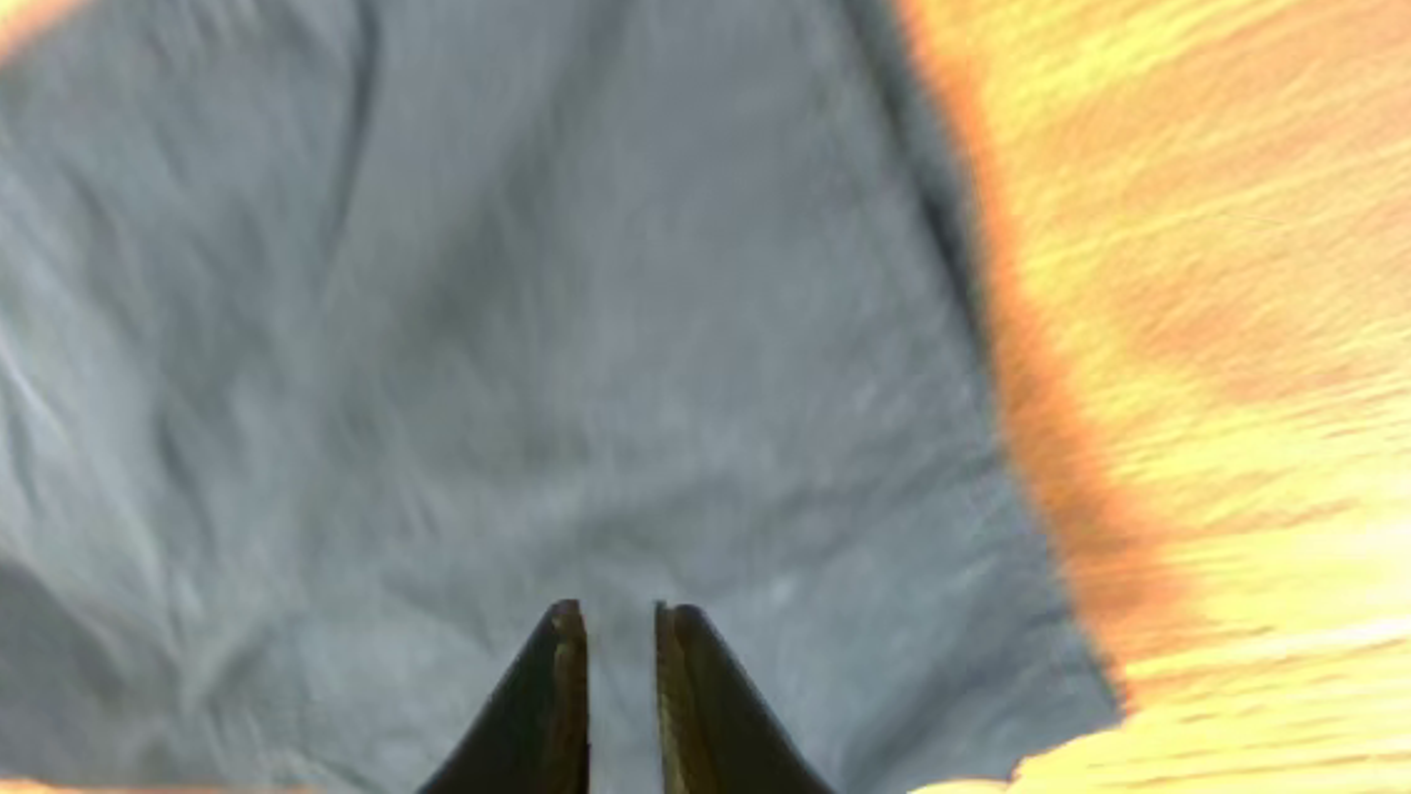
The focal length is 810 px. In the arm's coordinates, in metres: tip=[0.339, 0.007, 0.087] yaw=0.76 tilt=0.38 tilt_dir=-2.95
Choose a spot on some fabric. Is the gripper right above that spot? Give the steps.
Fabric: at (410, 280)
Where the gripper would land: (783, 395)
Offset right in the picture ≈ -0.103 m
Offset up in the picture ≈ 0.022 m
Picture right, in the arm's axes = (cos(yaw), sin(yaw)) = (cos(0.76), sin(0.76)) = (0.725, 0.689)
Picture up, in the arm's axes = (-sin(yaw), cos(yaw)) = (-0.689, 0.725)
Move = offset right × picture right + offset up × picture up = -0.103 × (0.725, 0.689) + 0.022 × (-0.689, 0.725) = (-0.090, -0.055) m
Goal = tip + move = (0.339, 0.007) + (-0.090, -0.055) = (0.249, -0.048) m
Distance to move = √((-0.090)² + (-0.055)²) = 0.105 m
Lined up (within 0.02 m)? 0.105 ≥ 0.02, so no
